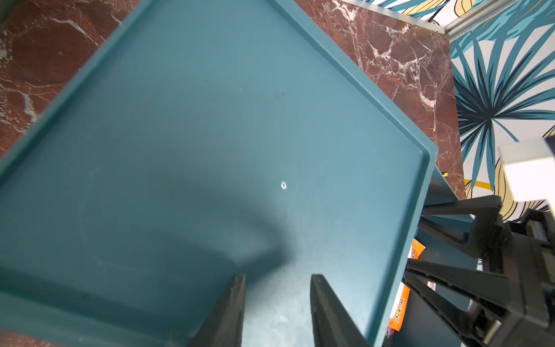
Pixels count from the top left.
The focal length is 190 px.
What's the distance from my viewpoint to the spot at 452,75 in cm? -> 58.3
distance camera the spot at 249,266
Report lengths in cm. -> 10.4
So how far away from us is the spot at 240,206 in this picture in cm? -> 10.6
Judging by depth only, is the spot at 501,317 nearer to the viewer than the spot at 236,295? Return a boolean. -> false
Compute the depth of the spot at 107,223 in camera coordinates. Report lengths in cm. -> 8.5
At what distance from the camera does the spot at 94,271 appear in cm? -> 8.1
